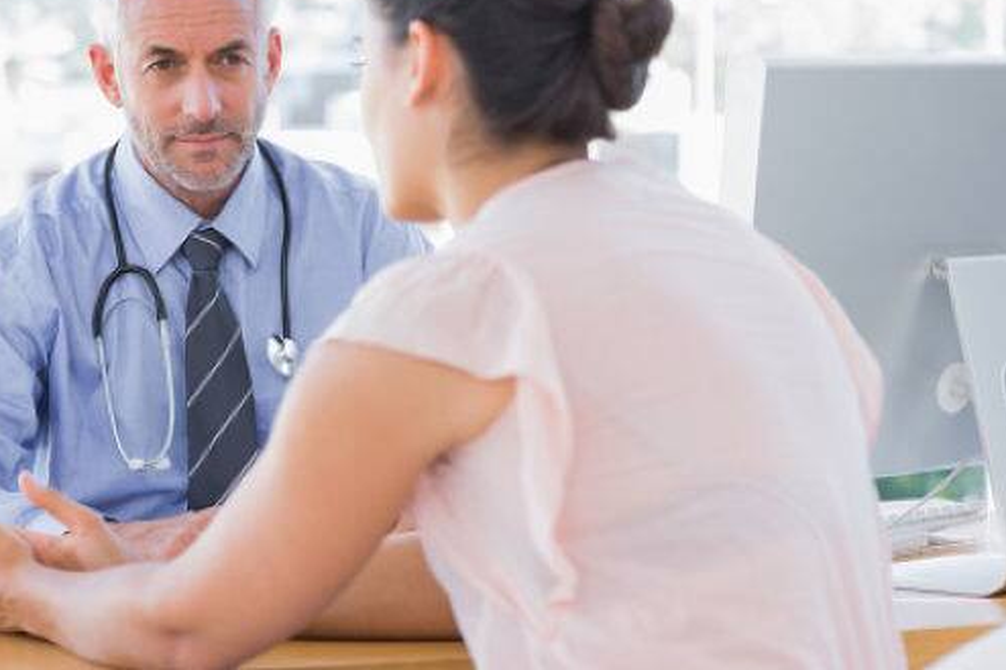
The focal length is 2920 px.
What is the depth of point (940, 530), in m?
2.714
